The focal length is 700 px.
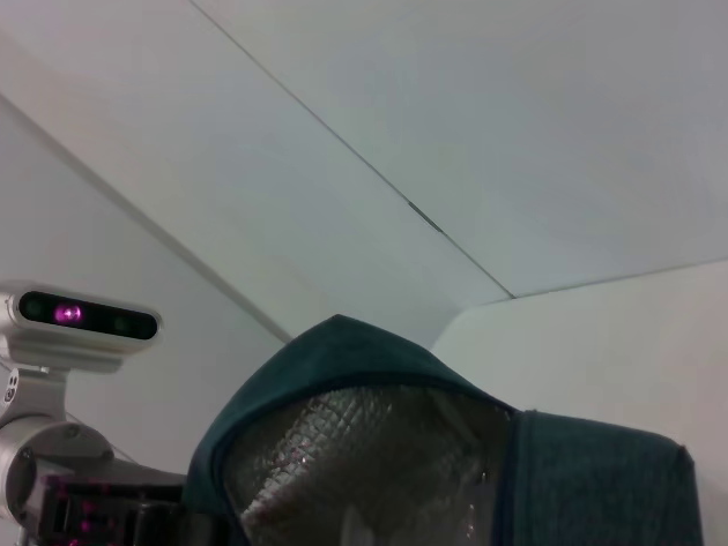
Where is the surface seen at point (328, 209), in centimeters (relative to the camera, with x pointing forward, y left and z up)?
(73.4, 3.7, 6.7)

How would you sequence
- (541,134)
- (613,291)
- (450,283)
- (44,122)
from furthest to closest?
(44,122)
(450,283)
(613,291)
(541,134)

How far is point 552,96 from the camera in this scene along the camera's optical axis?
1.448 feet

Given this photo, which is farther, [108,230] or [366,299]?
[108,230]

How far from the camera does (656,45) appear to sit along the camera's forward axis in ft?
1.232

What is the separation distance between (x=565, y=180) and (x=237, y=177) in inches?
16.78

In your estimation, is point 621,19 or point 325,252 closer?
point 621,19

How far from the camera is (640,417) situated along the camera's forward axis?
45.4cm

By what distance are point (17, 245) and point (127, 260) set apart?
0.580 ft

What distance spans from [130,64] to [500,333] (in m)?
0.469

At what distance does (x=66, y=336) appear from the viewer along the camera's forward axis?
38.0 centimetres

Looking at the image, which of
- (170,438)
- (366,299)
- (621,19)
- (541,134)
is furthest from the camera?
(170,438)

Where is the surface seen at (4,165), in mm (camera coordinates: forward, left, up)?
(1198, 606, 181)

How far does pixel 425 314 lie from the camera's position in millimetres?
812

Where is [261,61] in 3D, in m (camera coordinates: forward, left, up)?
(0.584, 0.085, 0.175)

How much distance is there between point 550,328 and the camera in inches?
23.84

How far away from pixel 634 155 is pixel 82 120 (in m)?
0.787

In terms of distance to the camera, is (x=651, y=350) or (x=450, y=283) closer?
(x=651, y=350)

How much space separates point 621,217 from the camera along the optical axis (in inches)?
19.70

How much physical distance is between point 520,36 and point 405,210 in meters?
0.249

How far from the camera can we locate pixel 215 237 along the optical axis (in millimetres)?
1049

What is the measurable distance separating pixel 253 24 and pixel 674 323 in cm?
38.2

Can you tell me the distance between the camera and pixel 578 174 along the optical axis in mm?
487
